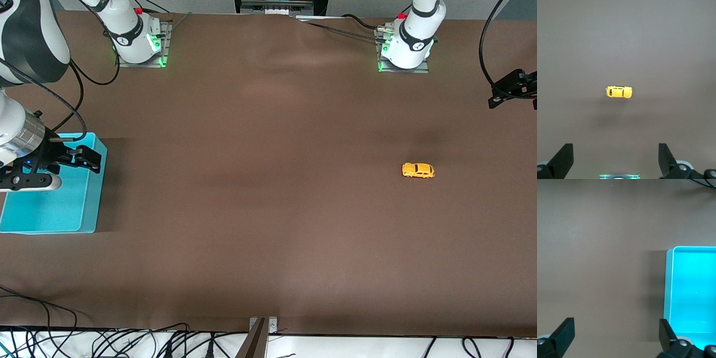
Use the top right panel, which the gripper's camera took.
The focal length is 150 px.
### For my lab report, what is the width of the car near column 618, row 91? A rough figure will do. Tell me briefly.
4 cm

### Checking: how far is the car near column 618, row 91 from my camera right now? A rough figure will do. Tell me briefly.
Estimated at 58 cm.

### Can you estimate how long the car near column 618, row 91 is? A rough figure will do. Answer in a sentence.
My estimate is 11 cm.

